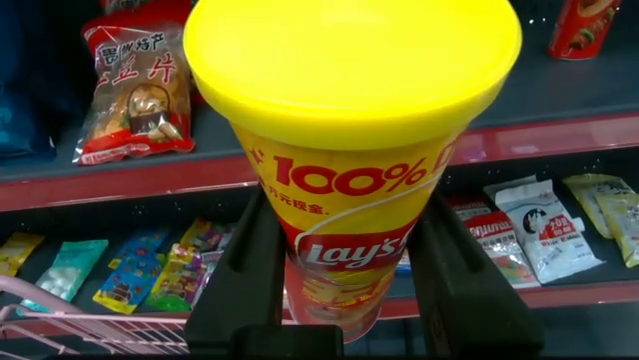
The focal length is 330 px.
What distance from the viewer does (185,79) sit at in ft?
1.608

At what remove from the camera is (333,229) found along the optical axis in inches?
2.97

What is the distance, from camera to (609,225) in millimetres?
727

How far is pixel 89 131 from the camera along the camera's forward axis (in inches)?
18.48

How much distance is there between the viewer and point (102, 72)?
0.499 meters

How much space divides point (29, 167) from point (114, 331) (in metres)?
0.297

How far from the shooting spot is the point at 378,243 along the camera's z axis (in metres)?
0.083

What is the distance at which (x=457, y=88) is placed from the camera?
4.9cm

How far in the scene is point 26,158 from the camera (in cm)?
50.9

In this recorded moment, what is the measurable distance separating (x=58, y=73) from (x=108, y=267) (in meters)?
0.506

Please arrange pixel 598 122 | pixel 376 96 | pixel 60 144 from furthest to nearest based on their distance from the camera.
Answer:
1. pixel 60 144
2. pixel 598 122
3. pixel 376 96

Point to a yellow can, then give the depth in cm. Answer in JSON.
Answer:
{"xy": [348, 200], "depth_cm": 6.6}

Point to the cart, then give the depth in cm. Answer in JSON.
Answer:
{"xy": [60, 310], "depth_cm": 52.4}

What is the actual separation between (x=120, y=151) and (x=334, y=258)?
0.477 meters

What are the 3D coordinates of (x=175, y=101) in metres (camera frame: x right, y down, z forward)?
(-0.212, -0.122, 0.464)

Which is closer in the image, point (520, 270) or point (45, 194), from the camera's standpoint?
point (45, 194)

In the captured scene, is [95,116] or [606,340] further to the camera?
[606,340]

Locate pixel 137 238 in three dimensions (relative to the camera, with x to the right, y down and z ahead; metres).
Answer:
(-0.500, 0.140, 0.869)

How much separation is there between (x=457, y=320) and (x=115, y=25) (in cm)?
62.4
